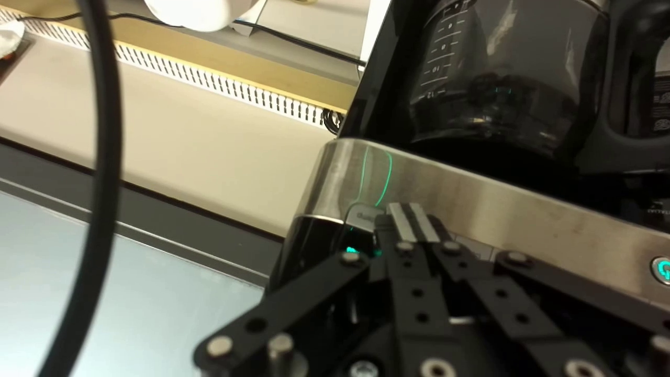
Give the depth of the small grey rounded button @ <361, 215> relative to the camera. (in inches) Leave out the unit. 7.0
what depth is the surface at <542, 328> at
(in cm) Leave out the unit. 8.5
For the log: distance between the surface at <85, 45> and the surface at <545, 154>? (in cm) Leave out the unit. 78.9
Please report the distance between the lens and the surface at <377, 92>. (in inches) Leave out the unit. 10.8
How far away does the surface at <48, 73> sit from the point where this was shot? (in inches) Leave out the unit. 27.3
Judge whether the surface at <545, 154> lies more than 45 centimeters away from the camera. No.
